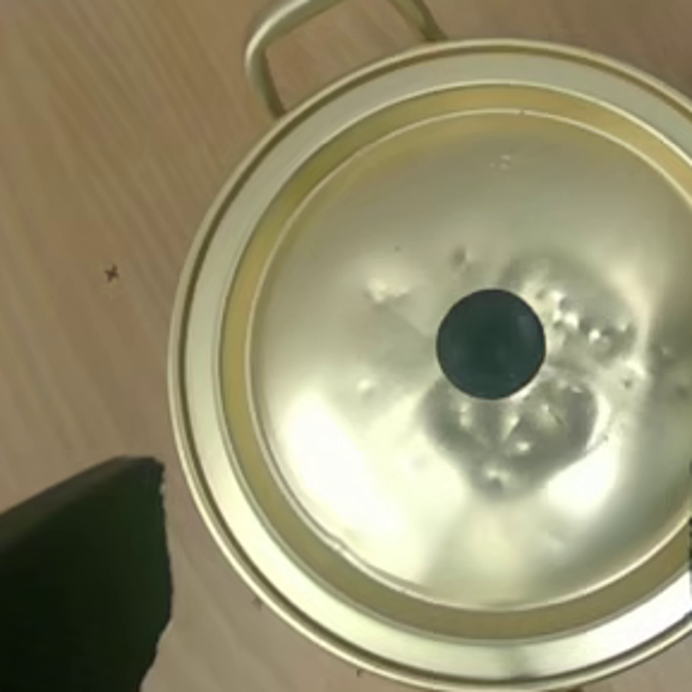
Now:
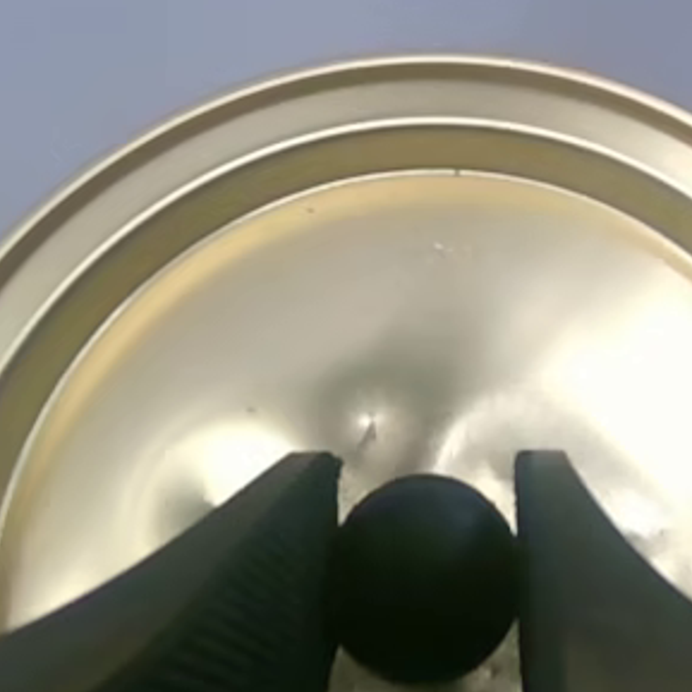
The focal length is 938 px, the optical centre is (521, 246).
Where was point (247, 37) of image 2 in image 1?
out of view
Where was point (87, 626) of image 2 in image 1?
on the gripper
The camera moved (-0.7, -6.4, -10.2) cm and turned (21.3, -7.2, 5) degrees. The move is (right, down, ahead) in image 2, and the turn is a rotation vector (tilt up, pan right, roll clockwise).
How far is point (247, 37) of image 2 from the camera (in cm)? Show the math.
In image 1: out of view, so can't triangulate
Estimated depth: about 26.9 cm
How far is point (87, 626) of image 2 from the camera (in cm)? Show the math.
In image 1: it moves with the camera, so can't triangulate
Estimated depth: about 7.4 cm
